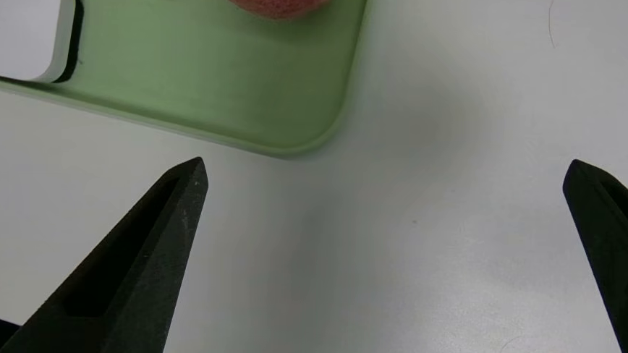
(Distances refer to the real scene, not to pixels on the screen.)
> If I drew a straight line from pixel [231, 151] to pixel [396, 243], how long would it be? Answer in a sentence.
Taking depth into account, pixel [231, 151] and pixel [396, 243] are 104 millimetres apart.
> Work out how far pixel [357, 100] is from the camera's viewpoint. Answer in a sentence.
Pixel [357, 100] sits 250 millimetres from the camera.
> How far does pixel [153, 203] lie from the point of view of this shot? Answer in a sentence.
Pixel [153, 203] lies at roughly 101 millimetres from the camera.
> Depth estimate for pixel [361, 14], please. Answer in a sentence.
The distance from the camera to pixel [361, 14] is 247 millimetres.
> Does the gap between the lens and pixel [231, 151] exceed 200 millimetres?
Yes.
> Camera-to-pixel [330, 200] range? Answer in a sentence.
Pixel [330, 200] lies at roughly 254 millimetres from the camera.
